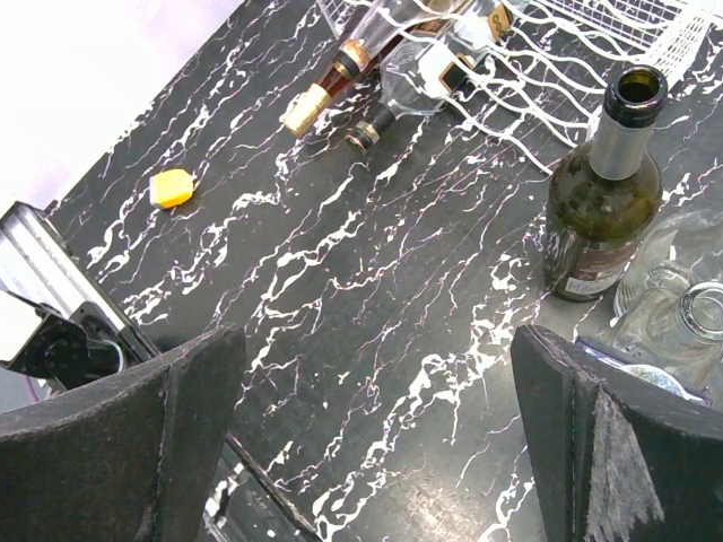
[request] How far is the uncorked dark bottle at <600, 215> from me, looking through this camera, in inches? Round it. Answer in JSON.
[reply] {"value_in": 12}
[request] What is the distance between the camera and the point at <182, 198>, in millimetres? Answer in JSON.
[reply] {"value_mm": 662}
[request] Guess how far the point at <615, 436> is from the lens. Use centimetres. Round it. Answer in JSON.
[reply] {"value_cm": 8}
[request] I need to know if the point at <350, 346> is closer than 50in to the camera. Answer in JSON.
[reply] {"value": true}
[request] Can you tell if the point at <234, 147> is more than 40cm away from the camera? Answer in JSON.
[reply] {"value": true}
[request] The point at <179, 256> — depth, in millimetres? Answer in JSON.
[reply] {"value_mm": 650}
